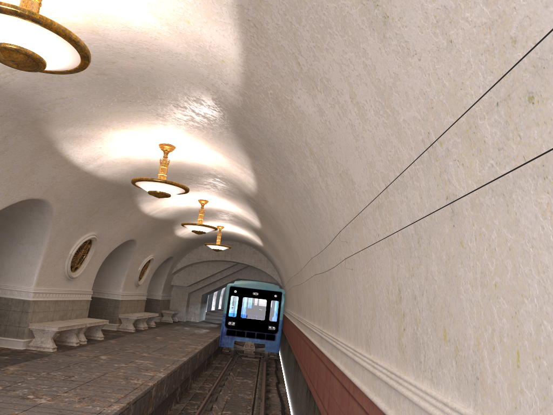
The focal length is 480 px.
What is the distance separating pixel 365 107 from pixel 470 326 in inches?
49.6

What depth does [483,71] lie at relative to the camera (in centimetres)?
139

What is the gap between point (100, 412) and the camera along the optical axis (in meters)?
5.72

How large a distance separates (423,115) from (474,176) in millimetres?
402

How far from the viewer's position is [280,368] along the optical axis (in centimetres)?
1855

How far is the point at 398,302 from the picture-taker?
8.72 feet

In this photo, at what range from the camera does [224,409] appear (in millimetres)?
11435

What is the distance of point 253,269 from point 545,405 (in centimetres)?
2390

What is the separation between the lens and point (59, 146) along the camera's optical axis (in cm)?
764

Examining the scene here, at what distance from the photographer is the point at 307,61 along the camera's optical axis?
303 cm

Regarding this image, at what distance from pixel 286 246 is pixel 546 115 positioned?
10045 mm

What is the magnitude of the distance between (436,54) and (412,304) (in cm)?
127

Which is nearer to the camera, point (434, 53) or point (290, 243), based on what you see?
point (434, 53)

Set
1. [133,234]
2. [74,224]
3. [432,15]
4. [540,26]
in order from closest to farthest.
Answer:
1. [540,26]
2. [432,15]
3. [74,224]
4. [133,234]

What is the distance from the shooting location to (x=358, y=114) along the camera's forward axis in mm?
2660

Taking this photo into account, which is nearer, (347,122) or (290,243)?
(347,122)

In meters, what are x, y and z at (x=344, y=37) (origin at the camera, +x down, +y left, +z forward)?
(-0.84, -0.34, 2.37)

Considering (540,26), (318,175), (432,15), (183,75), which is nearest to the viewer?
(540,26)

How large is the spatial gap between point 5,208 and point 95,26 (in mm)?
6093

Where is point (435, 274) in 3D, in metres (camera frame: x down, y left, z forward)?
(0.29, -0.68, 2.05)

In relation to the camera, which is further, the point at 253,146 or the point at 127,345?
the point at 127,345

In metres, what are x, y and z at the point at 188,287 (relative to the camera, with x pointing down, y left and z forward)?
(3.97, 4.40, 23.87)

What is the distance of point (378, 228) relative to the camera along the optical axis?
2.93 metres
